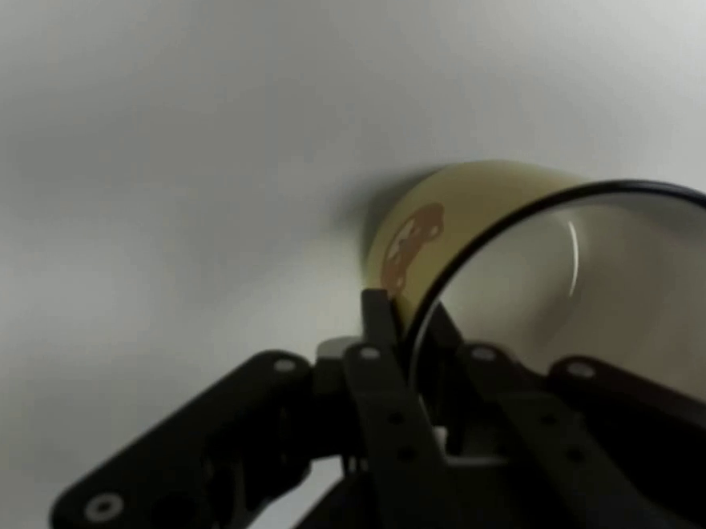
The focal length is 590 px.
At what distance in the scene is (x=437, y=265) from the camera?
152 mm

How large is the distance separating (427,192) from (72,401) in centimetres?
16.8

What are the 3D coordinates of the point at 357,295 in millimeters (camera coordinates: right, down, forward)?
(1, 12, 226)

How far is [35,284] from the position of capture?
21.7cm

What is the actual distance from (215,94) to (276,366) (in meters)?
0.12

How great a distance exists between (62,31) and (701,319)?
217 millimetres

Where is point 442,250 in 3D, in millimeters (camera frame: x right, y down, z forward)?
(23, -4, 156)

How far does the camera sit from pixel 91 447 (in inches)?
9.63

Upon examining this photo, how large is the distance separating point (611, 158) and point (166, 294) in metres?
0.17

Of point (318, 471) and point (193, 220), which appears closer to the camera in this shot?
point (193, 220)

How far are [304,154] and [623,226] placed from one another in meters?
0.11

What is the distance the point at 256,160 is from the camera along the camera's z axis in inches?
8.09

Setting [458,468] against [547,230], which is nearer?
[458,468]

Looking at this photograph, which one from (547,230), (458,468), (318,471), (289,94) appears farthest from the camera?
(318,471)

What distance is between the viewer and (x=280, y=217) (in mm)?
213

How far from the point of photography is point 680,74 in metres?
0.20

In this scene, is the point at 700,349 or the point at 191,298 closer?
the point at 700,349

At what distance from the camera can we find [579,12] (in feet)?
0.64

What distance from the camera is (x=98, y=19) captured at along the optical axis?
18.6 cm

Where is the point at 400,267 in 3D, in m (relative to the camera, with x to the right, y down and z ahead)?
(0.013, 0.001, 0.173)

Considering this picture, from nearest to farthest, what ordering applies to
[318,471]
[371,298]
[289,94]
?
[371,298] < [289,94] < [318,471]

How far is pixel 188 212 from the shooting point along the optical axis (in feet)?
0.69

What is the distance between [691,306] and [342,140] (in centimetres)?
11.8
